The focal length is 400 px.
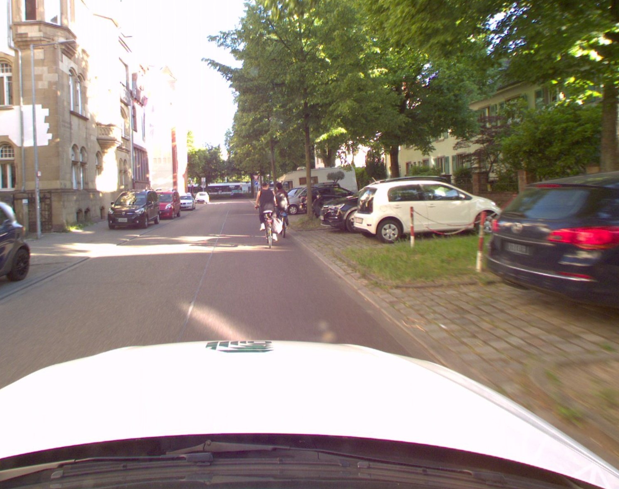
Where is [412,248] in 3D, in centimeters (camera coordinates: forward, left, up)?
(878, -195, -2)

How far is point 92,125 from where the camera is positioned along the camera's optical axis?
1889 centimetres

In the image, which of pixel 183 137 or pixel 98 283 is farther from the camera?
pixel 183 137

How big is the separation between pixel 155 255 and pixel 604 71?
21182 millimetres

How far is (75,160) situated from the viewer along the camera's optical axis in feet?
55.3

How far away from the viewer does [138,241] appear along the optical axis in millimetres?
12230

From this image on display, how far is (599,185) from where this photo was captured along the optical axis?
4553 millimetres

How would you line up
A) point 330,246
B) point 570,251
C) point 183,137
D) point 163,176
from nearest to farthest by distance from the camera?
point 570,251, point 330,246, point 163,176, point 183,137

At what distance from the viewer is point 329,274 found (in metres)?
7.53

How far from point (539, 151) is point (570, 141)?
11.7 ft

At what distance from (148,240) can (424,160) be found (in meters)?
29.5

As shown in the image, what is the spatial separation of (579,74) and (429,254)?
6.77 m

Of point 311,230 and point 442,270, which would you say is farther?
point 311,230

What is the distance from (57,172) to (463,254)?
15.5 meters

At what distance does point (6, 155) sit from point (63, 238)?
562 centimetres

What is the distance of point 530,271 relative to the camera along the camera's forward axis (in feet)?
15.6

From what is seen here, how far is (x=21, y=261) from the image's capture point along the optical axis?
679 cm

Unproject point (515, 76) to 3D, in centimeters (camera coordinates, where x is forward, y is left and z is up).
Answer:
(1277, -593, 497)

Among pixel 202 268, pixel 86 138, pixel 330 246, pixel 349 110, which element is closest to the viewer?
pixel 202 268

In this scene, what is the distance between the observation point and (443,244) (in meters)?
8.91

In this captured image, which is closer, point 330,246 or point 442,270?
point 442,270

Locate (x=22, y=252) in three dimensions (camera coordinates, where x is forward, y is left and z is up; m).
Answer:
(6.76, 5.36, -0.19)

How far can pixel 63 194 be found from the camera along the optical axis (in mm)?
15504
